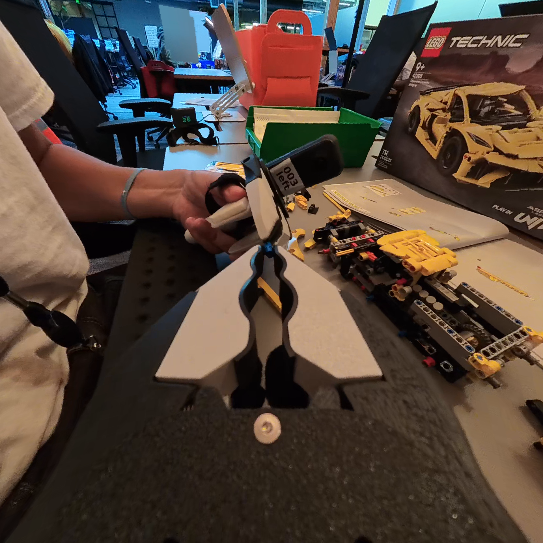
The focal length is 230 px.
depth to the spot at pixel (334,208) (cm) = 42.6
the spot at pixel (377,373) z-depth (cm) = 6.4
the spot at pixel (427,332)/the spot at pixel (57,38) closer to camera = spot at pixel (427,332)
which farther the spot at pixel (235,351) or the spot at pixel (289,381) = spot at pixel (289,381)
distance from camera to the spot at pixel (138,333) (cm) = 19.4
direct distance the spot at pixel (57,38)–the spot at pixel (334,208) (cm) = 400.0
